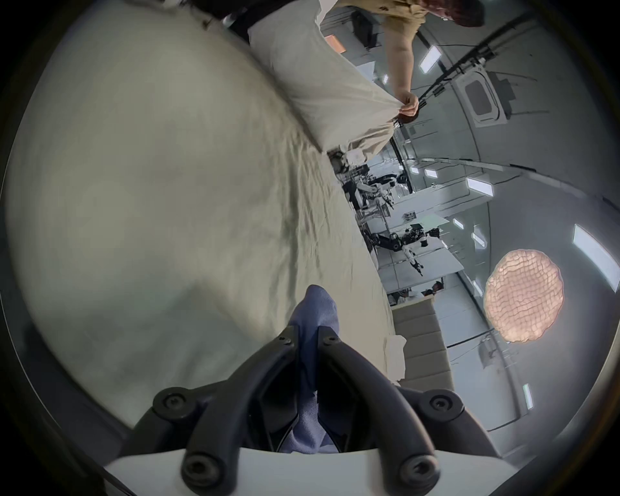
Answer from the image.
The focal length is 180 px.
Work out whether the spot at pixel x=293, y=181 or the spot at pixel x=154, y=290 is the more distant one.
spot at pixel x=293, y=181
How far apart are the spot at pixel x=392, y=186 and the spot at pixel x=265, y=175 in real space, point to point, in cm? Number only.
419.4
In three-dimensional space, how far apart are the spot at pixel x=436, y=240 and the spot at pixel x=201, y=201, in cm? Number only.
450.3
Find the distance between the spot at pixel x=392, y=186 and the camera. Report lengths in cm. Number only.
376.5
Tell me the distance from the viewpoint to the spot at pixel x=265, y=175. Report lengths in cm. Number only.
29.0
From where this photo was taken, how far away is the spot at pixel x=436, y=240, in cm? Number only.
354.3
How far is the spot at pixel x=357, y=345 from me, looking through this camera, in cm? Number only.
43.1
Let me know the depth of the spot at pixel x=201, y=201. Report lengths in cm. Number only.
15.9
